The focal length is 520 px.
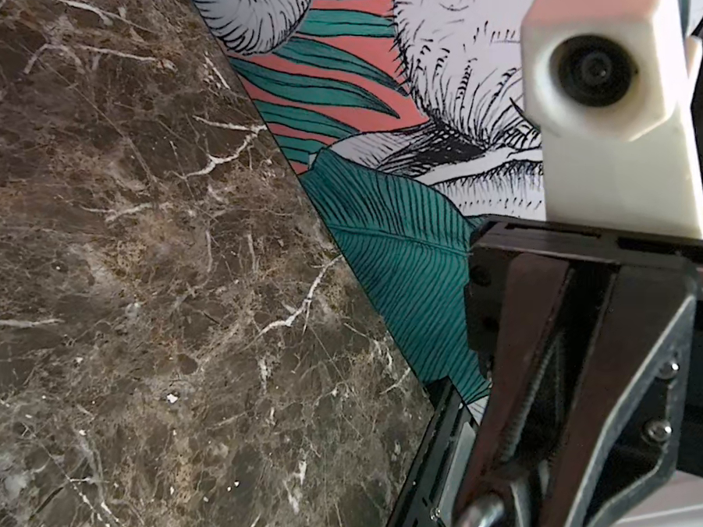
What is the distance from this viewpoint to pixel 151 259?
0.47m

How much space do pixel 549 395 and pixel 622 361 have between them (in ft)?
0.08

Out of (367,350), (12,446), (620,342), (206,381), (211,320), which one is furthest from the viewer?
(367,350)

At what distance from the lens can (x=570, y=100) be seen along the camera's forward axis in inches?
4.80

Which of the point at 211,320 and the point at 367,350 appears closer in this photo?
the point at 211,320

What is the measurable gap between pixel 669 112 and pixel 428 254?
2.045 feet

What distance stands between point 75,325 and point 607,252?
357 mm

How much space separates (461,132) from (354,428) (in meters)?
0.36

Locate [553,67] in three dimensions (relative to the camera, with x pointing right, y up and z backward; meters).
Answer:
(0.048, 0.043, -0.117)

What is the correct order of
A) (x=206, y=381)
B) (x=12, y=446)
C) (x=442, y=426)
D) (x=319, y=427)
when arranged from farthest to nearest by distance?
(x=442, y=426) → (x=319, y=427) → (x=206, y=381) → (x=12, y=446)

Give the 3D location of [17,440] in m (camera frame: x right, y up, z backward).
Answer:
(-0.182, -0.094, -0.340)

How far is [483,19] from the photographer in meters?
0.61

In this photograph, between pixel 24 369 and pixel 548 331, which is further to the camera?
pixel 24 369

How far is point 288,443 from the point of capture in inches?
19.30

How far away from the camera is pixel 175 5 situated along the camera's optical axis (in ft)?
2.12

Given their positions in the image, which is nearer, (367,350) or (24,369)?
(24,369)

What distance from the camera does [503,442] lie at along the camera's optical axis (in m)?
0.12

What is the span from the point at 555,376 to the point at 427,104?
57.6cm

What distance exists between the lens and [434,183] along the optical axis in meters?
0.70

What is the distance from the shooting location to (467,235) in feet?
2.30

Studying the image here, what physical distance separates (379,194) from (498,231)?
56.4 centimetres

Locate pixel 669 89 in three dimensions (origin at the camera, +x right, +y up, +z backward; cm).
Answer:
(7.3, 3.8, -10.8)

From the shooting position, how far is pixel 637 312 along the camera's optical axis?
129 mm
